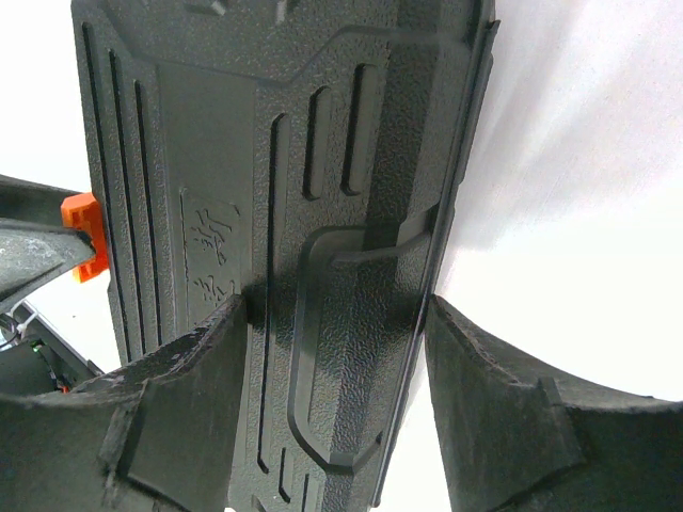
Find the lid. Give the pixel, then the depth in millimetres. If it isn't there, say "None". <268, 140>, 113 millimeters
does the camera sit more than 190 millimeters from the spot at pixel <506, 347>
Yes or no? no
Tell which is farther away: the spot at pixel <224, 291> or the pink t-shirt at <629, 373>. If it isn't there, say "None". None
